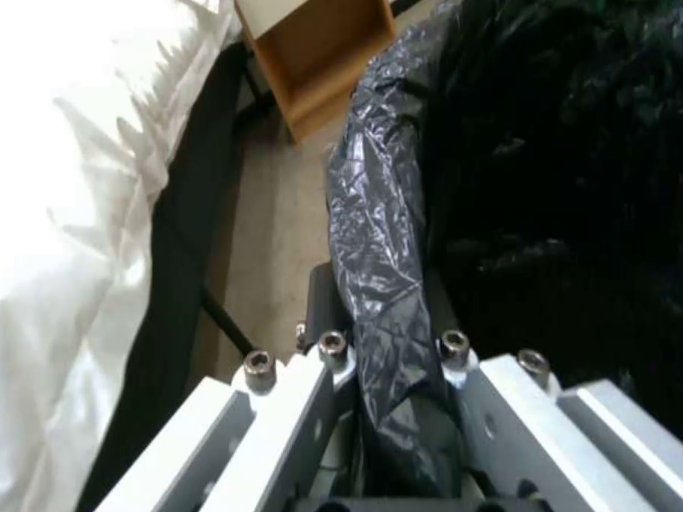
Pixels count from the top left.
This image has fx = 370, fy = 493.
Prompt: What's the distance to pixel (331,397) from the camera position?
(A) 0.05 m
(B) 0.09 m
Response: (B) 0.09 m

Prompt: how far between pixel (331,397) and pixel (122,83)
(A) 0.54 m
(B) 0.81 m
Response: (A) 0.54 m

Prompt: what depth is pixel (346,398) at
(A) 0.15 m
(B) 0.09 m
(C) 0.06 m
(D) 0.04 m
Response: (B) 0.09 m

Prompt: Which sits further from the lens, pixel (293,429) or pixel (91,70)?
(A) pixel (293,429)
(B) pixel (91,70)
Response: (B) pixel (91,70)

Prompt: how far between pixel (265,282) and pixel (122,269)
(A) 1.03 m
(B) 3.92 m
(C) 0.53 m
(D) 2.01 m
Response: (C) 0.53 m

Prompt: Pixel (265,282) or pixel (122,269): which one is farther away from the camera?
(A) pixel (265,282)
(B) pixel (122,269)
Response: (A) pixel (265,282)

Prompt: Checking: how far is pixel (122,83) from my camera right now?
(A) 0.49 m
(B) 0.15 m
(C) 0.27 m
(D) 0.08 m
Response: (A) 0.49 m

